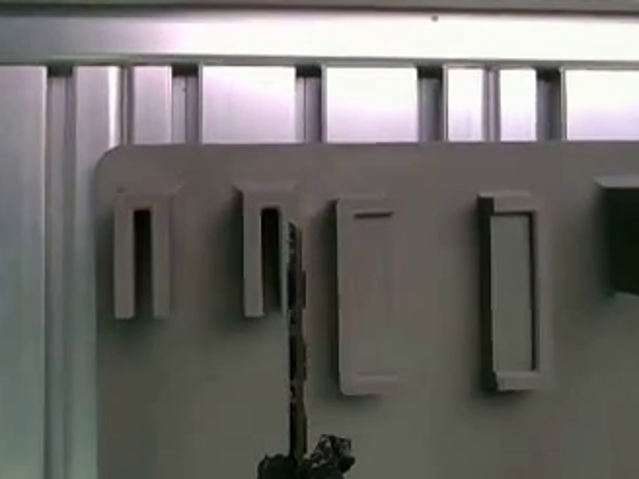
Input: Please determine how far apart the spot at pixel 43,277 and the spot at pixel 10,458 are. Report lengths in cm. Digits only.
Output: 5.8
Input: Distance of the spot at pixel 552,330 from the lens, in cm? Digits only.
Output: 24.4
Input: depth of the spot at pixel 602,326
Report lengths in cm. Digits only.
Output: 25.8
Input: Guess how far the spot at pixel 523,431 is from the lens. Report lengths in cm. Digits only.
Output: 25.6
